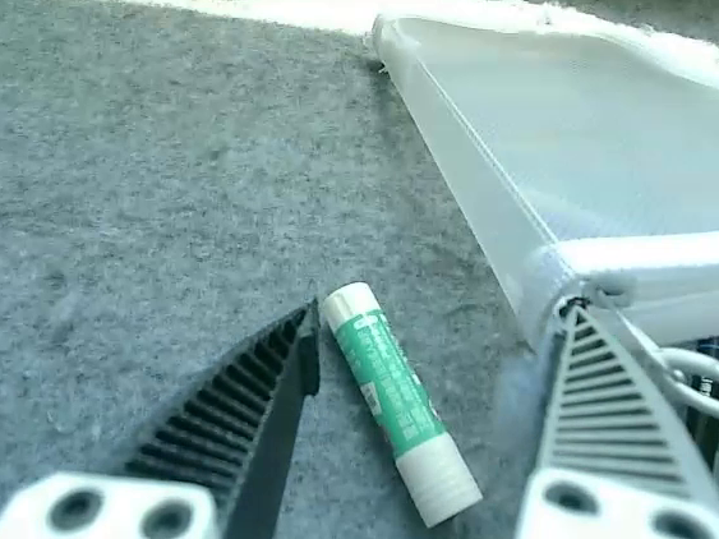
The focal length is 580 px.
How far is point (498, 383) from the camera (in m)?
0.211
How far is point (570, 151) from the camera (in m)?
0.266
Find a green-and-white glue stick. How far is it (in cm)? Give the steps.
Position in the image: (441, 484)
Edges: (338, 290), (455, 513)
Apparent span = √((455 − 338)² + (513 − 290)²) = 252 px
True span ≈ 8.0 cm
Distance = focal length × true span ÷ apparent span = 580 × 8.0 ÷ 252 = 18.4 cm
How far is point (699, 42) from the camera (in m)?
0.332
